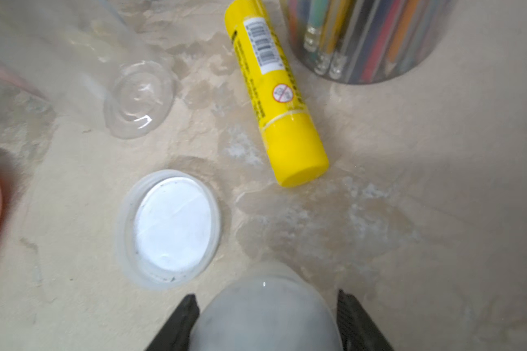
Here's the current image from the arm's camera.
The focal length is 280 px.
Input: To get the white lid out of the picture by the shortest sideways route, do I slide it right or left?
Output: left
Input: If the image centre were the origin and the x-axis pointed left, would the white lid's x value be positive or negative?
Output: positive
